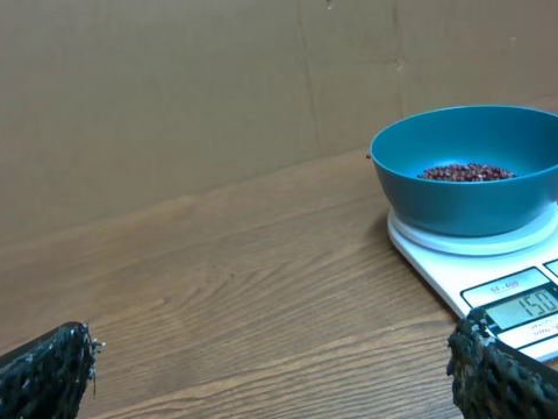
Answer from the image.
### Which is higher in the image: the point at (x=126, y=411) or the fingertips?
The fingertips are higher in the image.

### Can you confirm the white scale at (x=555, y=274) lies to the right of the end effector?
yep

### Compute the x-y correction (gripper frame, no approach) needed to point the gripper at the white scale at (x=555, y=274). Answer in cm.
To line the gripper up with the white scale at (x=555, y=274) in its own frame, it should move 21.3cm to the right and 9.6cm down.

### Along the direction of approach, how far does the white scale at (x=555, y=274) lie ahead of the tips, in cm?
Along where the gripper points, the separation between its tips and the white scale at (x=555, y=274) is 16.4cm.

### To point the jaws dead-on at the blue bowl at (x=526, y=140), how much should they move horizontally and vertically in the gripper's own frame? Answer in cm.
The in-plane displacement from the gripper axis to the blue bowl at (x=526, y=140) amounts to 24.0cm to the right and 2.5cm down.

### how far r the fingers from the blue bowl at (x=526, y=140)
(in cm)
From the fingertips, the distance to the blue bowl at (x=526, y=140) comes to 37.1cm.

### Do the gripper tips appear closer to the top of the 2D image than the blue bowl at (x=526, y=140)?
Nope.

